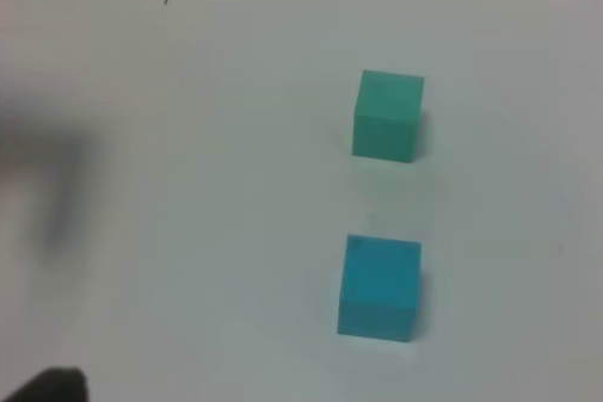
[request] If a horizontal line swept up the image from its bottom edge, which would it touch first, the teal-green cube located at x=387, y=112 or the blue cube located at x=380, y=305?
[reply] the blue cube
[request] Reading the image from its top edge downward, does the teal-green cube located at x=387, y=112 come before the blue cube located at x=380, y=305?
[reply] yes
